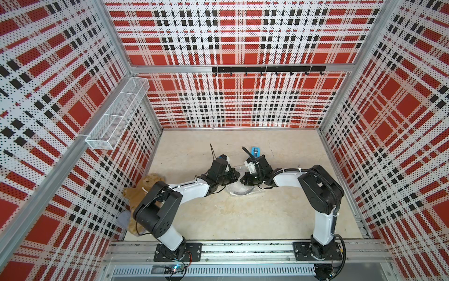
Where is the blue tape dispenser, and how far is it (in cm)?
(255, 151), 104.6 cm
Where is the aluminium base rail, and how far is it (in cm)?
(239, 258), 74.6 cm
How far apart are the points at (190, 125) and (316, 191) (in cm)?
99.2
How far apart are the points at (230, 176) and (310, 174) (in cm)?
36.9
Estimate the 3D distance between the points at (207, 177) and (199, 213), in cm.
25.0
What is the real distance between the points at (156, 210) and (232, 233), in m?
0.448
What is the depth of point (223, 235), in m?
0.799
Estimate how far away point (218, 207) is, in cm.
88.3
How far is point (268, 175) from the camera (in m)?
0.741
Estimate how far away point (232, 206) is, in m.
0.881
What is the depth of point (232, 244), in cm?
78.3
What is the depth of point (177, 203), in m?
0.477
